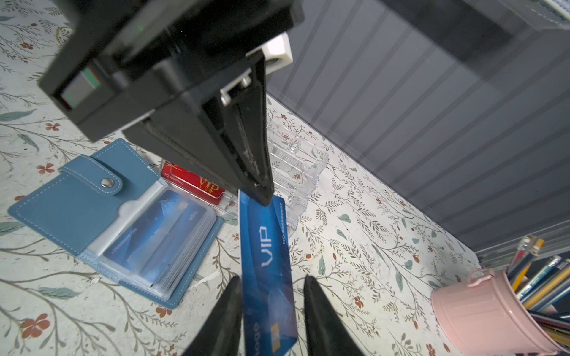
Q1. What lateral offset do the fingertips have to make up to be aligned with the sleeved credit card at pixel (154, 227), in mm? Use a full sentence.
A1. The off-center distance of the sleeved credit card at pixel (154, 227) from the gripper centerline is 122 mm left.

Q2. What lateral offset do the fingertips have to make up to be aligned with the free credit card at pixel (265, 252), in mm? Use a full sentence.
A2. The off-center distance of the free credit card at pixel (265, 252) from the gripper centerline is 4 mm left.

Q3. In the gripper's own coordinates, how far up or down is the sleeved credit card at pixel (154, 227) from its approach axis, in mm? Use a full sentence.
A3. The TCP, moving up or down in the gripper frame to center on the sleeved credit card at pixel (154, 227), needs to go 54 mm down.

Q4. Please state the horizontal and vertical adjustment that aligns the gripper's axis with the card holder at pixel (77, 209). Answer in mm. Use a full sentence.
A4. Aligning the claw with the card holder at pixel (77, 209) in the gripper frame takes 177 mm left and 22 mm down.

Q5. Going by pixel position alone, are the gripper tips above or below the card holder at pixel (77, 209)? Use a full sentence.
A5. The gripper tips appear below the card holder at pixel (77, 209) in the picture.

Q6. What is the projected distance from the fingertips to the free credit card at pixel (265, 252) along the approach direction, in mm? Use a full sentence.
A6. Depth-wise, along the approach, the free credit card at pixel (265, 252) lies in front of the fingers by 16 mm.

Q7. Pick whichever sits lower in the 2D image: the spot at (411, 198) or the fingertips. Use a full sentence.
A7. In the 2D image, the fingertips appear lower than the spot at (411, 198).

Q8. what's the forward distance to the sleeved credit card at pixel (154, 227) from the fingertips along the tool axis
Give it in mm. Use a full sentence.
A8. The forward distance from the fingertips along the gripper's axis to the sleeved credit card at pixel (154, 227) is 102 mm.

